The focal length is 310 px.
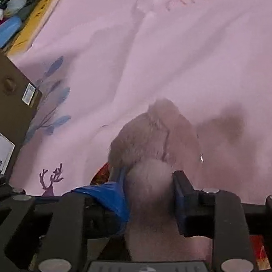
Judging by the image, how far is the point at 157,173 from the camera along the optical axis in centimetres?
13.1

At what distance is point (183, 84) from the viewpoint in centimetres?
28.6

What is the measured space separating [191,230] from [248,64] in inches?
7.92

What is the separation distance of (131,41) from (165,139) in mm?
258

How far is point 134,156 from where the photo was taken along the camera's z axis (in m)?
0.141

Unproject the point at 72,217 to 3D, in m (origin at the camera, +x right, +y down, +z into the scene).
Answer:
(-0.017, 0.022, 0.080)

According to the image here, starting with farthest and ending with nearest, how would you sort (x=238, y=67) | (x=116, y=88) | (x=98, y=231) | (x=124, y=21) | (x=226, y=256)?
(x=124, y=21) → (x=116, y=88) → (x=238, y=67) → (x=98, y=231) → (x=226, y=256)

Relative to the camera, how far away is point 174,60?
31.1 centimetres

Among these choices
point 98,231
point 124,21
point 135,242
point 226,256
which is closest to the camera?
point 226,256

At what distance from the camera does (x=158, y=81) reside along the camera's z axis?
30.5cm

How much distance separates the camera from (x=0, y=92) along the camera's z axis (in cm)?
36.0

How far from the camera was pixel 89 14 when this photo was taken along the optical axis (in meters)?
0.479

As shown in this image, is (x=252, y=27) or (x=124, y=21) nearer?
(x=252, y=27)

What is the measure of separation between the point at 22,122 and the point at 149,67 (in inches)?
7.21

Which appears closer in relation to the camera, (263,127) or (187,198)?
(187,198)

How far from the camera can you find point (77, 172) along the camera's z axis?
29.1 cm

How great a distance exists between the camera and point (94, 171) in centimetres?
28.3

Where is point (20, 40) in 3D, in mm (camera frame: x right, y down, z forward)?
(-233, -186, 571)

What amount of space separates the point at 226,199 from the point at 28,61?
0.474m

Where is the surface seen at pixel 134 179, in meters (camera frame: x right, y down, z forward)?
(-0.001, 0.019, 0.131)

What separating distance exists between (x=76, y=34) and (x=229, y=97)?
302 mm

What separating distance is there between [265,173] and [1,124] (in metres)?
0.301

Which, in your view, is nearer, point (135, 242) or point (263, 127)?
point (135, 242)
